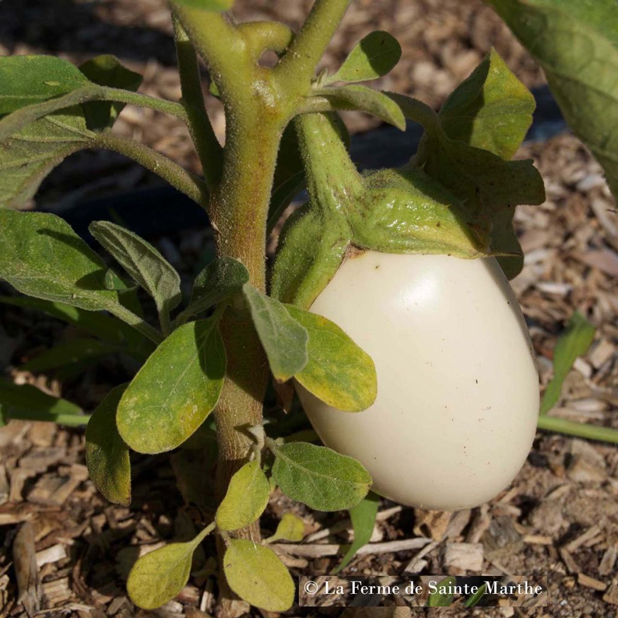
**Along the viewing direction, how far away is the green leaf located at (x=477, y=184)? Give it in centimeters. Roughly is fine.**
42 cm

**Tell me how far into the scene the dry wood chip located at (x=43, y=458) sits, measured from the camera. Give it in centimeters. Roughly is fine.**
54 cm

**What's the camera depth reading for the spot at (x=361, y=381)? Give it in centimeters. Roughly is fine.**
38 cm

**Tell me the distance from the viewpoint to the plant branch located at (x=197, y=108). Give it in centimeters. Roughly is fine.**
40 cm

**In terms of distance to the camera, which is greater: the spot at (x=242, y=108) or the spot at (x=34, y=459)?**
The spot at (x=34, y=459)

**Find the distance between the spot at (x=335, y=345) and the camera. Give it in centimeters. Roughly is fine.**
38 cm

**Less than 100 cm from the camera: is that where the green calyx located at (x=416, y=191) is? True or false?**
True

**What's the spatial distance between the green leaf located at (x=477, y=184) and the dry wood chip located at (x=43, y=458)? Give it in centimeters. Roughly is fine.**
22 cm

